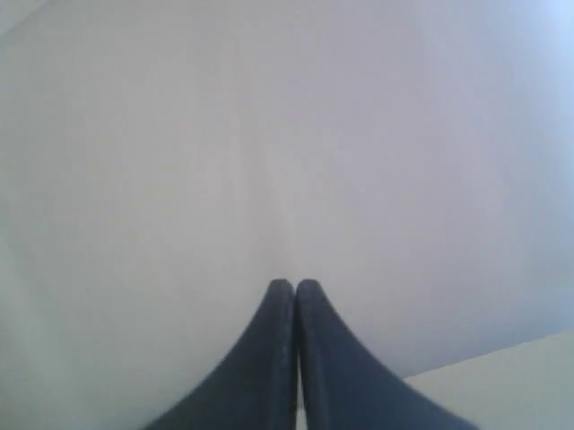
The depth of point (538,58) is 25.6 in.
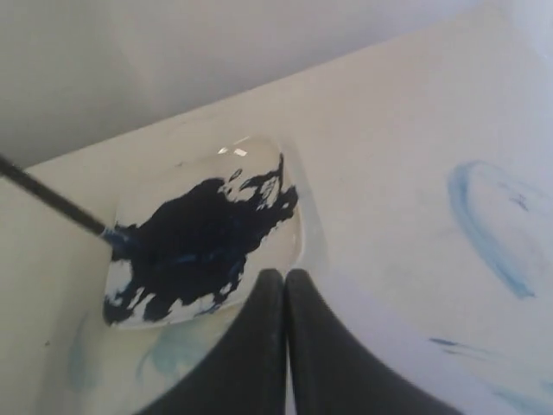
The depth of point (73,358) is 17.2 in.
